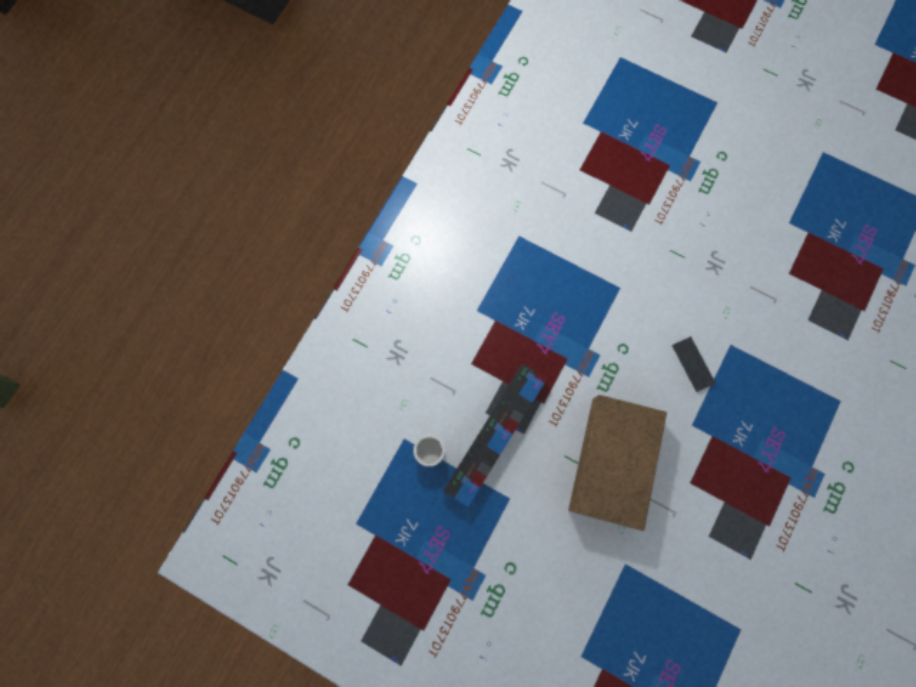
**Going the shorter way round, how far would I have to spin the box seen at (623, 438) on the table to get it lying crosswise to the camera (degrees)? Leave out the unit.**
75

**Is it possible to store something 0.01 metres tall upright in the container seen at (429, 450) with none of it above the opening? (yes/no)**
yes

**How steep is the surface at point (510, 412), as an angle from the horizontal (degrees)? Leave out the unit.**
0

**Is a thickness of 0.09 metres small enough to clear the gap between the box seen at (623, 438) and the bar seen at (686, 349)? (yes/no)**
no

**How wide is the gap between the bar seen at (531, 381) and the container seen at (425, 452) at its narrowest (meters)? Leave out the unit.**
0.02

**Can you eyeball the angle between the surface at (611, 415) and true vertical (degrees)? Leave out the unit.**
90

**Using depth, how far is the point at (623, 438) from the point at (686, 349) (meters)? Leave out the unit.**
0.15

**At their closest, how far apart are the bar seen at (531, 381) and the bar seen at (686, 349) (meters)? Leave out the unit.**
0.16

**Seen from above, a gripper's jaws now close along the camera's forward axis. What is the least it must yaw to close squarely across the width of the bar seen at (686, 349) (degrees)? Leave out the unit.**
66

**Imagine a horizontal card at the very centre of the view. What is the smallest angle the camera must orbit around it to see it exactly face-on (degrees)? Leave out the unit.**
12

